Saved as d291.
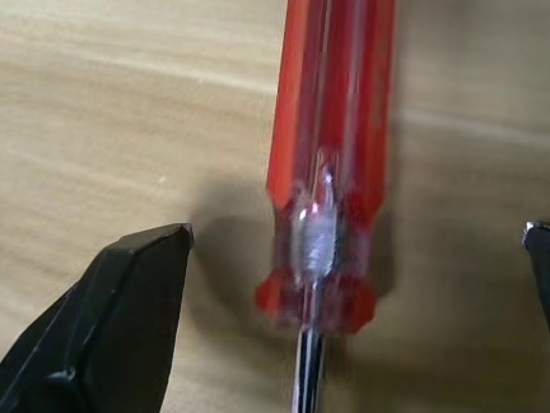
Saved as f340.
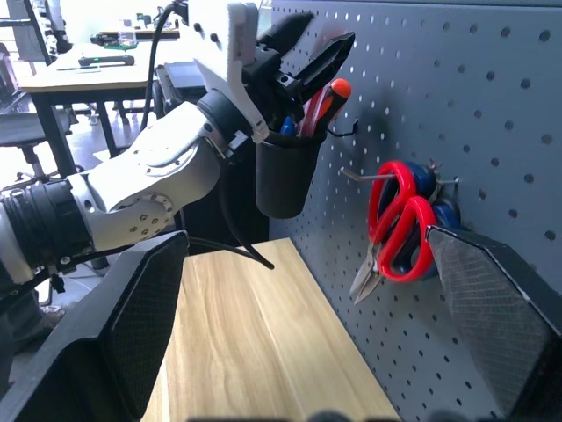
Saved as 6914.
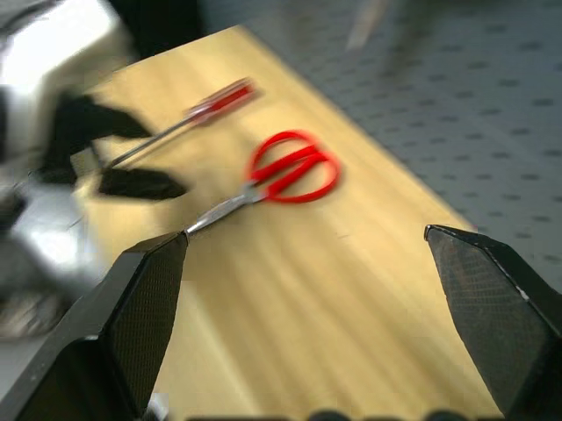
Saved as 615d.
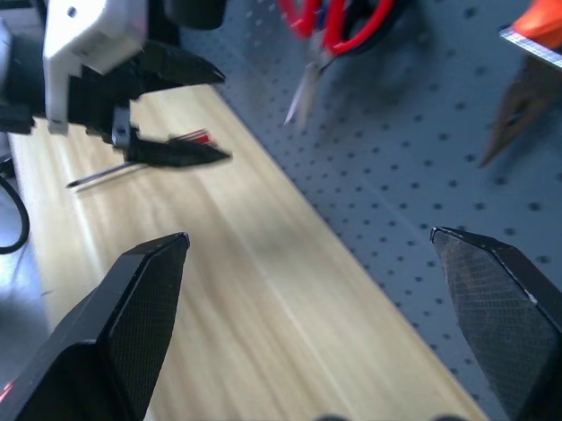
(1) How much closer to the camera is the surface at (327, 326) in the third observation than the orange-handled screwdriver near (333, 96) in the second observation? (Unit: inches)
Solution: 2.1 in.
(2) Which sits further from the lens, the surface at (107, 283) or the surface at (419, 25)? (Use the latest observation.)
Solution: The surface at (419, 25).
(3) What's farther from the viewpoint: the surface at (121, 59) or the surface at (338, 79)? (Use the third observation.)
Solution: The surface at (338, 79).
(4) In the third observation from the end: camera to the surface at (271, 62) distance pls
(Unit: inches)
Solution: 10.0 in.
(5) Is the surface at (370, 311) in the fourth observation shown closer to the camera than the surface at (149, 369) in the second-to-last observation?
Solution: No.
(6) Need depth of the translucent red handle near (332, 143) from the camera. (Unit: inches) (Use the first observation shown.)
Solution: 3.8 in.
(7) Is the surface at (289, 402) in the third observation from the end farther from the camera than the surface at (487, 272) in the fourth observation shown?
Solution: Yes.
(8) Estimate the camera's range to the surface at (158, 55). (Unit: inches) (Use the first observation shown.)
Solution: 5.1 in.
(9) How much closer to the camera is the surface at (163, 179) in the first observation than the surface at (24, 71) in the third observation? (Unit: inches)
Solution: 2.2 in.
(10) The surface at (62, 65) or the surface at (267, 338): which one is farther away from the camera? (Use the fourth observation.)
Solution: The surface at (267, 338).
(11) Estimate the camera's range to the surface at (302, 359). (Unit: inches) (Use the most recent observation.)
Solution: 12.2 in.
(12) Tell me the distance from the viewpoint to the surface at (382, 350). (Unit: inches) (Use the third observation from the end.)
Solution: 15.1 in.
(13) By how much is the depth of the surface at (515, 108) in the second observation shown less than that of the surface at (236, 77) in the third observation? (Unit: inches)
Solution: 9.8 in.
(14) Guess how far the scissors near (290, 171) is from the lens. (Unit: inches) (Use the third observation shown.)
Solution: 13.9 in.
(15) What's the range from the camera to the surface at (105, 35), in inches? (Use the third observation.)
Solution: 7.1 in.
